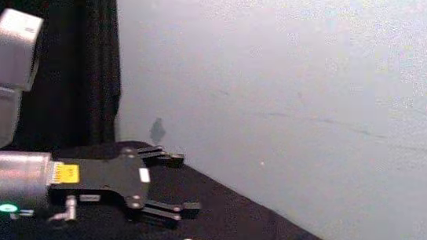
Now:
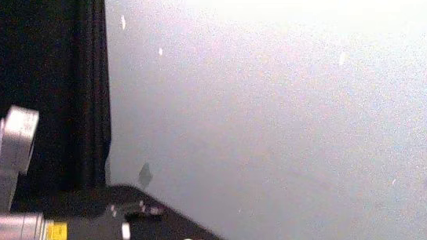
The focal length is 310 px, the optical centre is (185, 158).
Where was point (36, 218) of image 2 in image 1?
[43, 157]
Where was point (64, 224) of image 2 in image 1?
[75, 166]
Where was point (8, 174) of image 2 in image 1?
[7, 91]
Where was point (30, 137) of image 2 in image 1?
[31, 42]
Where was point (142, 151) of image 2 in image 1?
[154, 105]
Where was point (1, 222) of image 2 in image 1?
[2, 158]
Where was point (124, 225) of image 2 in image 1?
[142, 169]
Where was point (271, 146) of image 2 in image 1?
[302, 90]
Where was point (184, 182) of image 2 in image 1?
[200, 136]
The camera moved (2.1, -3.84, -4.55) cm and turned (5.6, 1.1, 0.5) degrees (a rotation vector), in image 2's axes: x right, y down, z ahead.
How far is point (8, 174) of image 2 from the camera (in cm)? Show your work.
Match in image 1: (7, 91)
Lens distortion: small
With the camera's turn undone = (7, 91) rotated by (-5.6, -1.1, -0.5) degrees = (1, 123)
Parallax in y = 123 - 174 = -51 px
Pixels from centre = 123 - 158 = -35 px
Depth = (focal length · move down - pixels from centre · move ahead) / parallax = (310 · (-3.84) - (-35) · (-4.55)) / (-51) = (-1190.4 - 159.25) / (-51) = -1349.65 / (-51) = 26.5 cm
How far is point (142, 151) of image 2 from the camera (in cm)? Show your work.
Match in image 1: (154, 105)
Lens distortion: small
With the camera's turn undone = (154, 105) rotated by (-5.6, -1.1, -0.5) degrees = (148, 136)
Parallax in y = 136 - 151 = -15 px
Pixels from centre = 136 - 158 = -22 px
Depth = (focal length · move down - pixels from centre · move ahead) / parallax = (310 · (-3.84) - (-22) · (-4.55)) / (-15) = (-1190.4 - 100.1) / (-15) = -1290.5 / (-15) = 86.0 cm
